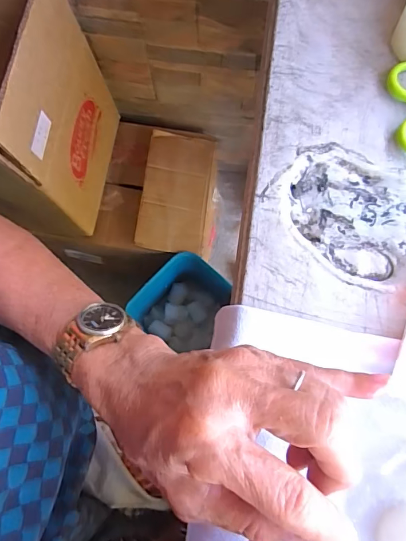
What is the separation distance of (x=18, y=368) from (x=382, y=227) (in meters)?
0.239

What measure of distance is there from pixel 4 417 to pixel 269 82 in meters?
0.268

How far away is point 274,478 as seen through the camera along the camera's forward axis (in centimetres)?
15.1

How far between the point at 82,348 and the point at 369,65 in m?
0.262

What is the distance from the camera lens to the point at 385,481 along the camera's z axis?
0.214 meters

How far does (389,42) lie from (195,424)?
28.1 cm

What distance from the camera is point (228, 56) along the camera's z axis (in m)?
0.694

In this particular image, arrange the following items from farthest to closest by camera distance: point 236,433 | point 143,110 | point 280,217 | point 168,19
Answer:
point 143,110 → point 168,19 → point 280,217 → point 236,433

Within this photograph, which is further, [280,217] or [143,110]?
[143,110]

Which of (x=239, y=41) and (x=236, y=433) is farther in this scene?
(x=239, y=41)

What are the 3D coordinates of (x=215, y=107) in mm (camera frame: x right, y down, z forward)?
(27, -321, 834)

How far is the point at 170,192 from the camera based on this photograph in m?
0.847

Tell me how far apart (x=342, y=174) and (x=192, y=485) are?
0.675 ft

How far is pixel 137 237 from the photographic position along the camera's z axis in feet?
2.664

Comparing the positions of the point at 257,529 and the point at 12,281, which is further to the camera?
the point at 12,281

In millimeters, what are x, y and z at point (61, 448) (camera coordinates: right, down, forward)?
(-91, 116, 270)

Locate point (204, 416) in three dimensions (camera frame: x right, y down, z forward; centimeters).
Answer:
(0.1, 5.7, 16.0)

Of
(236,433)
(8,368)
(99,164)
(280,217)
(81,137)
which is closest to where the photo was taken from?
(236,433)

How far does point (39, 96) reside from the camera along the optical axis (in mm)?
573

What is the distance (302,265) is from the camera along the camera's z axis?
0.255 metres

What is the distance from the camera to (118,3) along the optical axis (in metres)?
0.627

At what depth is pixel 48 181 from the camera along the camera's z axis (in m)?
0.626

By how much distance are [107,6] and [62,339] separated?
590 mm
